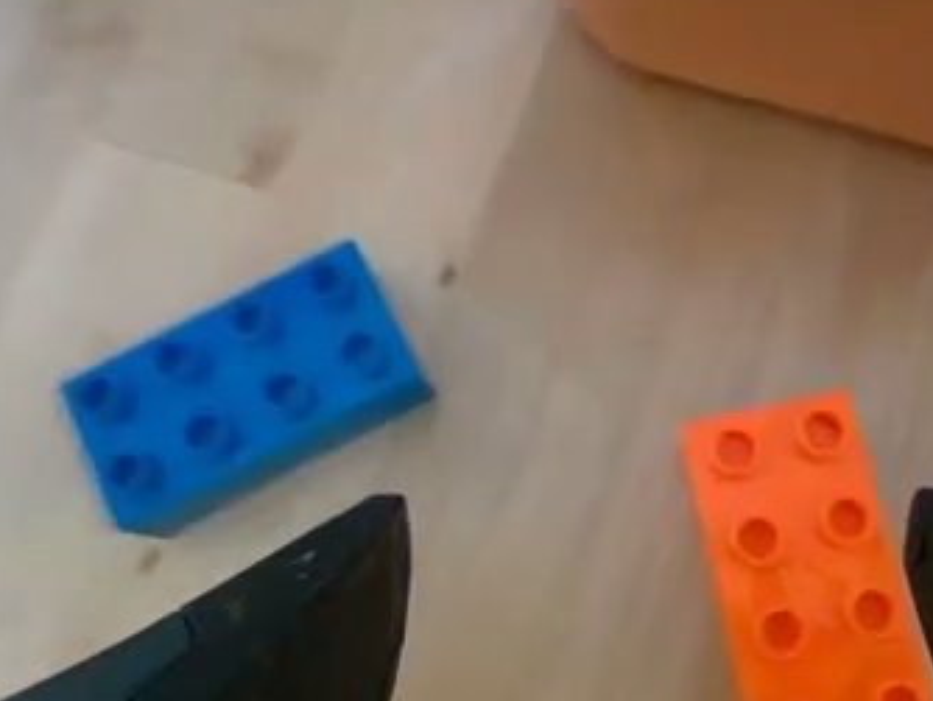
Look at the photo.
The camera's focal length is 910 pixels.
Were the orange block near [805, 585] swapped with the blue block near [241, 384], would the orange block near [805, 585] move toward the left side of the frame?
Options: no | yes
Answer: yes
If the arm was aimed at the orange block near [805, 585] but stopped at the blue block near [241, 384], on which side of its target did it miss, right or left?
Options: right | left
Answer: left
